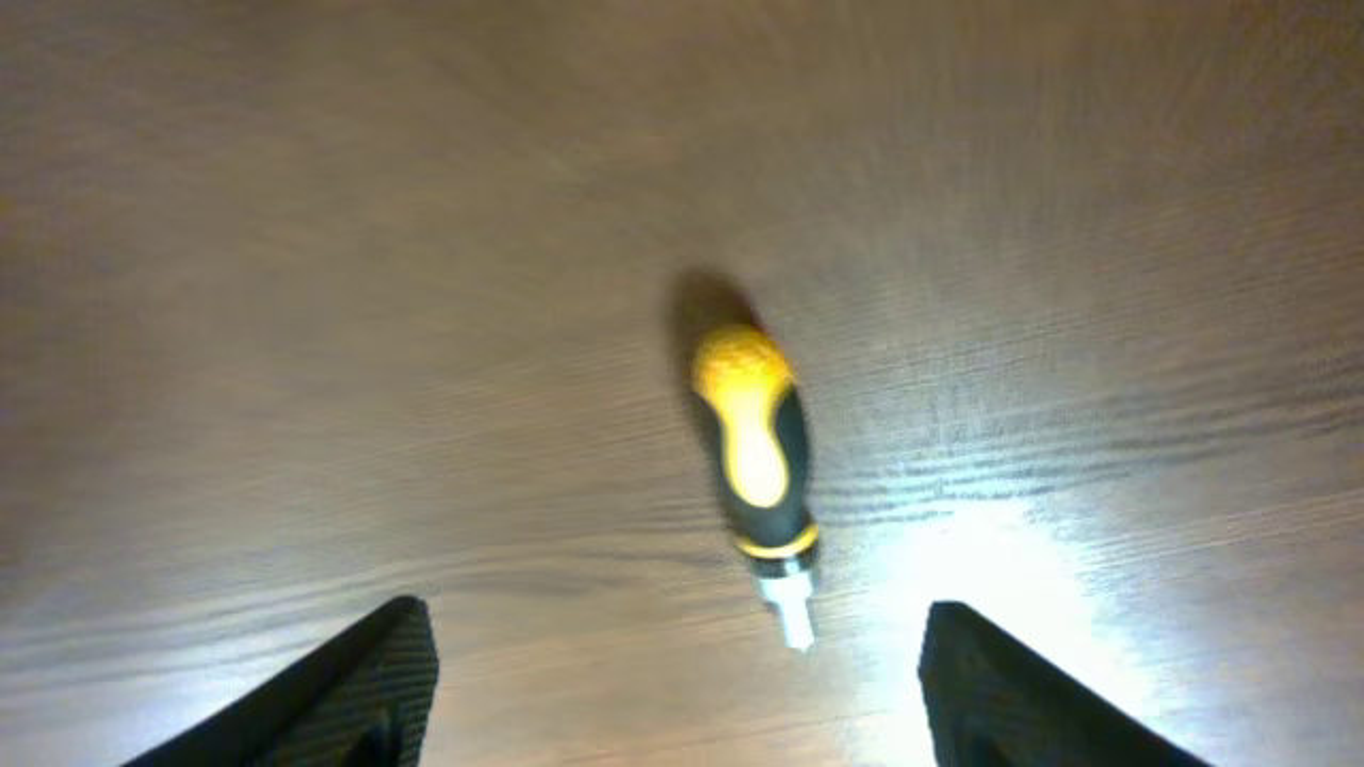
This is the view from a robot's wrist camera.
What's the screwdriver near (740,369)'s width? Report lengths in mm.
The physical width of the screwdriver near (740,369) comes out to 24 mm.
